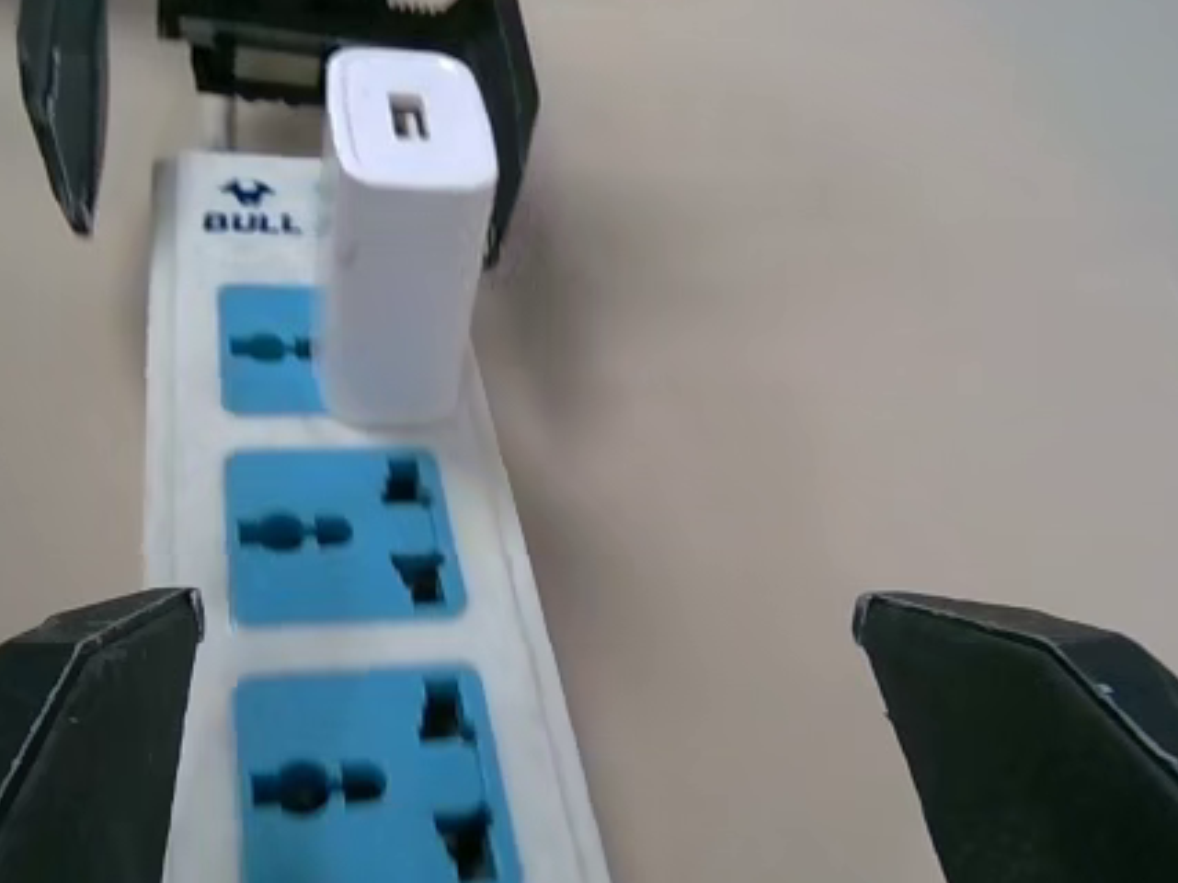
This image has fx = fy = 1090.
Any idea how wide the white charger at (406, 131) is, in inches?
0.9 in
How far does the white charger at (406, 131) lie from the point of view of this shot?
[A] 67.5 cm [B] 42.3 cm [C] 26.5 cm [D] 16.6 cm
D
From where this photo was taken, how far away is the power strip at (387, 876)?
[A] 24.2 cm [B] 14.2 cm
B
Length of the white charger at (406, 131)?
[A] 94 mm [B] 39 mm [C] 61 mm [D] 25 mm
C
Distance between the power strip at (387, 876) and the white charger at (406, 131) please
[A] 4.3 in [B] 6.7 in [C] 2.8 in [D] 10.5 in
A
